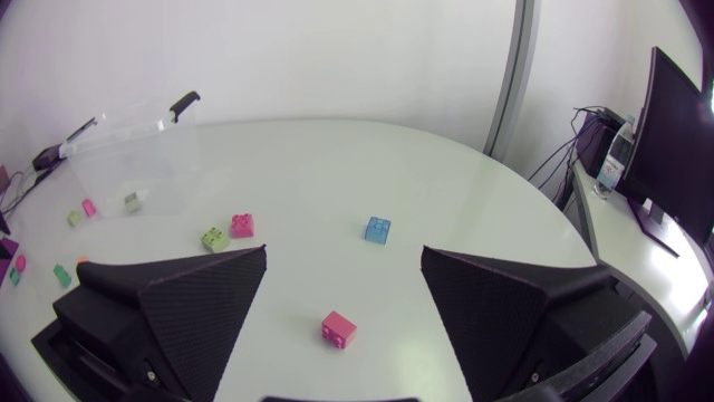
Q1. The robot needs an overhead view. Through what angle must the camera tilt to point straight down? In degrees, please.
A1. 51

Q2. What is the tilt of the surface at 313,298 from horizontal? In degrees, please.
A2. 0

